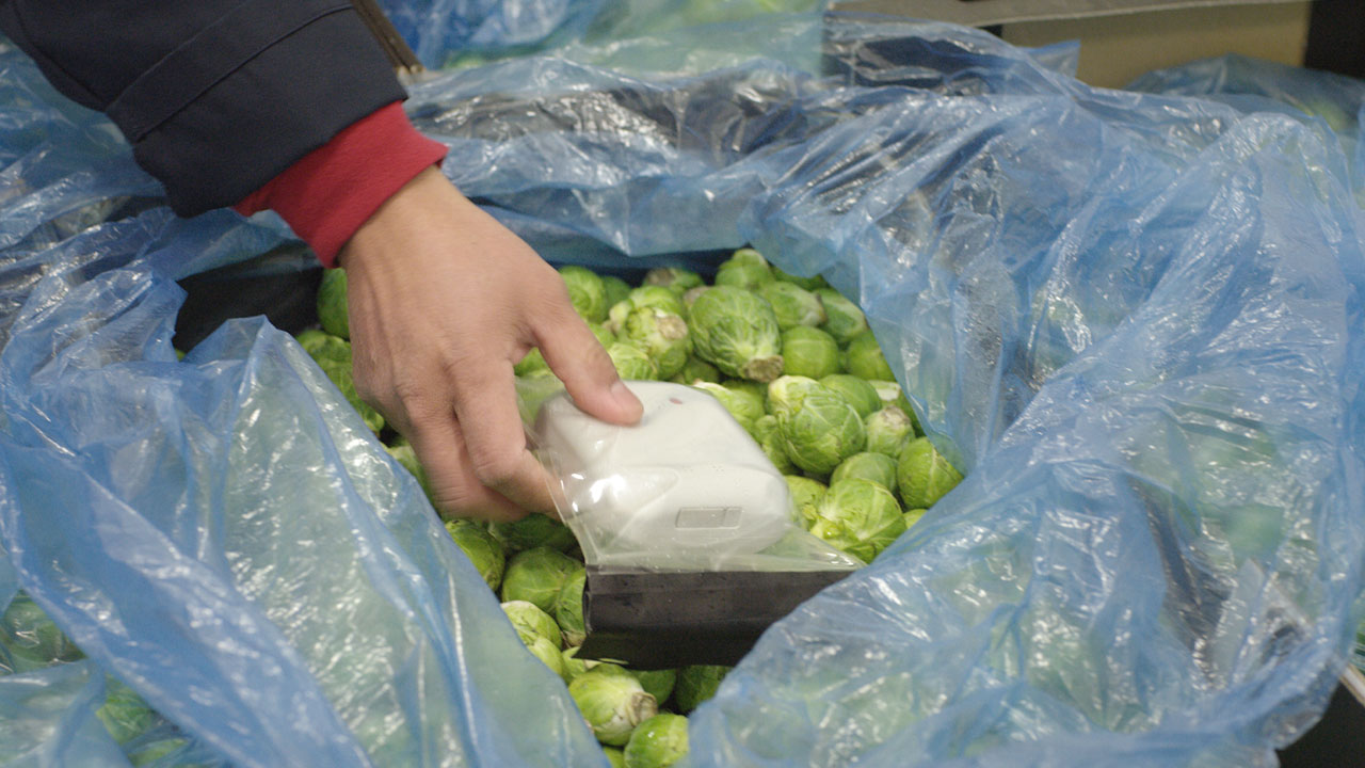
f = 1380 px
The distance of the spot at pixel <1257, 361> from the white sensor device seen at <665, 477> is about 29.3 centimeters.
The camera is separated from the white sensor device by 67.9 centimeters.
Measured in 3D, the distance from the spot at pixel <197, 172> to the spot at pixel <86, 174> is 13.0 centimeters.
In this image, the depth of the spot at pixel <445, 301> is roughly 73.3 centimeters.
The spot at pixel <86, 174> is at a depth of 86.4 centimeters.
